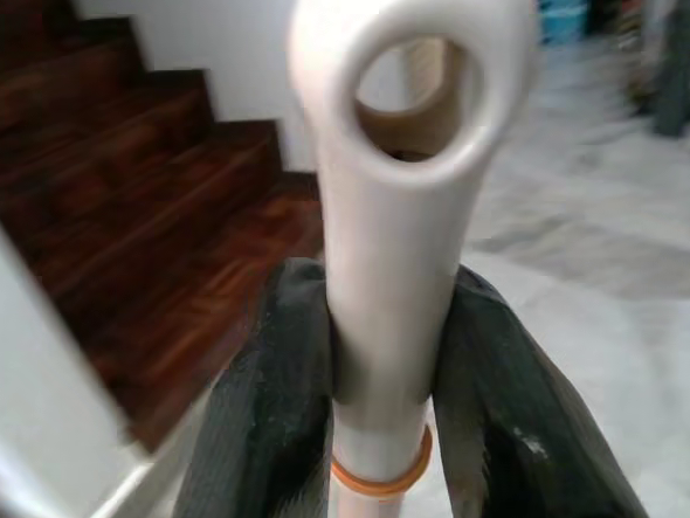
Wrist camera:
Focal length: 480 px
[INFO] depth reading for the surface at (4, 470) (mm): 790
[INFO] relative depth the surface at (124, 475) wrt the surface at (409, 116) (mm): 758
[INFO] distance from the surface at (124, 475) to the surface at (474, 306) (mm): 917
[INFO] the surface at (434, 216) observed depth (mm): 63
[INFO] distance the surface at (151, 454) to the surface at (409, 116) (mm): 934
[INFO] distance to the surface at (151, 454) minus distance to the surface at (474, 306) (mm): 770
[INFO] viewer distance to the surface at (367, 378) (mm): 82
[INFO] distance between the surface at (367, 378) and the surface at (434, 216) (mm): 34
